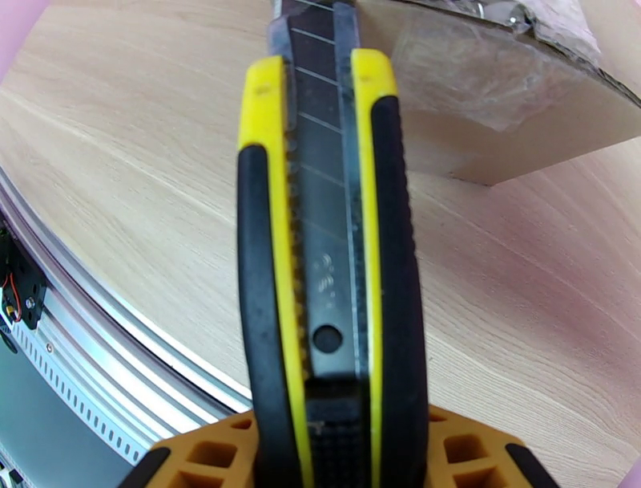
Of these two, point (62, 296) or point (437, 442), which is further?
point (62, 296)

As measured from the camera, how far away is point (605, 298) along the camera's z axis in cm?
21.8

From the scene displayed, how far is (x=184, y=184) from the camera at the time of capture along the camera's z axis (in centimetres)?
22.8

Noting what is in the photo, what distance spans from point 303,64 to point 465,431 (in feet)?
0.296

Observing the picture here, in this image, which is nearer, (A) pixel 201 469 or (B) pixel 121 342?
(A) pixel 201 469

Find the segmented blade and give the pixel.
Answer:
(320, 95)

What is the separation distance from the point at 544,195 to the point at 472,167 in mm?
88

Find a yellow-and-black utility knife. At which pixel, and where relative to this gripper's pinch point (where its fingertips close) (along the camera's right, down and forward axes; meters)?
(328,240), offset (-0.003, -0.051, -0.031)

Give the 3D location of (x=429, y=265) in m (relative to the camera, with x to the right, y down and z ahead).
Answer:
(0.067, 0.009, 0.224)

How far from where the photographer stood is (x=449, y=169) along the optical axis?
0.199 meters

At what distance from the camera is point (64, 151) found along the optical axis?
0.232 m

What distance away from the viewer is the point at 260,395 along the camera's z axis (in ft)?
0.179

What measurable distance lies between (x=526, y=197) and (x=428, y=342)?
13.1 cm

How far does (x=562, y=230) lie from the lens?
0.218m

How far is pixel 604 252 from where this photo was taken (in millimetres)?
217

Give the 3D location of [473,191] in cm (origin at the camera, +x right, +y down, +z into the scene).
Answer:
(10.0, -4.3, 22.0)

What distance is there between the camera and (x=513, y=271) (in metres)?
0.221

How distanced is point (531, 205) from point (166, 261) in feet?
0.915
